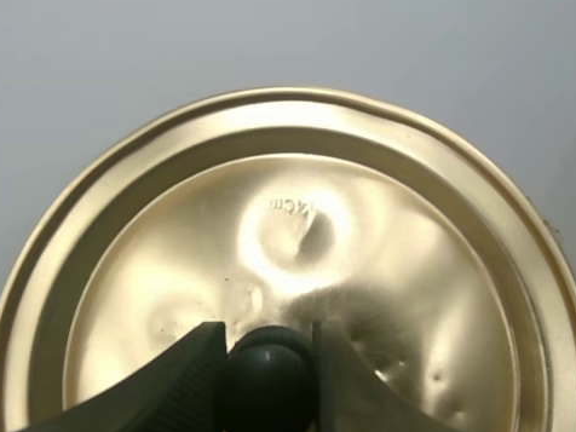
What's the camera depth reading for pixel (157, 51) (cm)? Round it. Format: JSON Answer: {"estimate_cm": 28}
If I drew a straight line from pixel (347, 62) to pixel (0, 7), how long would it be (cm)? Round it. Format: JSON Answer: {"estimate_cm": 19}
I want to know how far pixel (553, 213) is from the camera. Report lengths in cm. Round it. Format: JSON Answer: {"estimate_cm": 40}
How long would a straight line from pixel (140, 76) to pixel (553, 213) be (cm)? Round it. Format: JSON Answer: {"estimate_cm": 35}
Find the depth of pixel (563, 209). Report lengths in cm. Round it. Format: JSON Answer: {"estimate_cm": 40}
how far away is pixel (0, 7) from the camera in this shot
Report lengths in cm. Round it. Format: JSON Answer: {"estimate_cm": 25}
